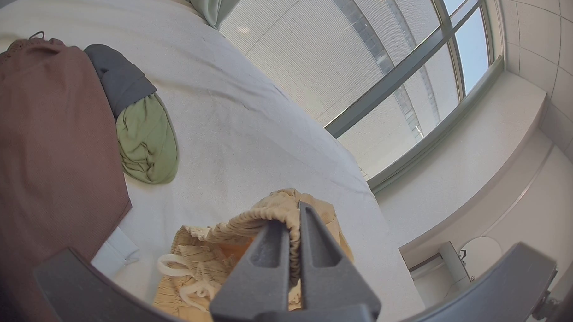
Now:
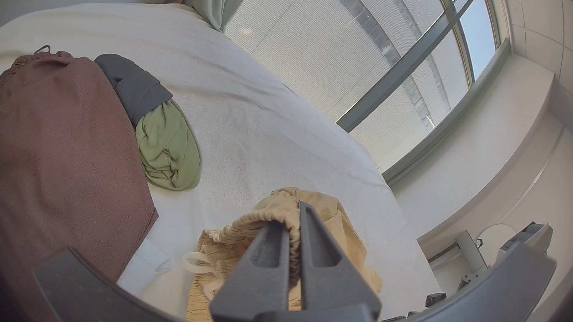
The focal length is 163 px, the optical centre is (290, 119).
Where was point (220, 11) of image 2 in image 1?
[217, 8]
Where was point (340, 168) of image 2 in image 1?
[323, 173]
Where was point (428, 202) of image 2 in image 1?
[412, 212]
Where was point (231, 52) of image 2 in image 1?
[223, 50]
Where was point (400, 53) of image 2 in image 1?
[394, 63]
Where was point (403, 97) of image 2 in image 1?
[394, 106]
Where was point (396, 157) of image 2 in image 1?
[383, 165]
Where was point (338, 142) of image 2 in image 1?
[323, 147]
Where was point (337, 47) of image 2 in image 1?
[330, 52]
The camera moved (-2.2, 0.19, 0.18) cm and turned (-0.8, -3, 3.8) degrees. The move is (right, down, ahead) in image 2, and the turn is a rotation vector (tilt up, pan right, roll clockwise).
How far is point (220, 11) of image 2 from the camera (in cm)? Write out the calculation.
In image 1: (217, 8)
Lens distortion: too large to triangulate
Estimated depth ~ 81.4 cm
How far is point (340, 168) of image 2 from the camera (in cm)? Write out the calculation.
In image 1: (323, 173)
Lens distortion: small
With the camera's turn undone = (323, 173) rotated by (0.8, 3, -3.8) degrees = (335, 169)
Disparity in x = 335 - 340 = -5 px, too small to triangulate
Estimated depth ~ 68.8 cm
